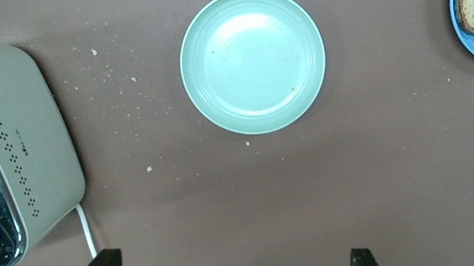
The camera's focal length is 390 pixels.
Suppose a toy car drives from the toaster located at (1, 157) straight to the photo's right side. Does it have to cross the middle of the photo?
Answer: Yes
Is there more horizontal room between the toaster located at (1, 157) and the left edge of the photo than between it and the right edge?
Answer: No
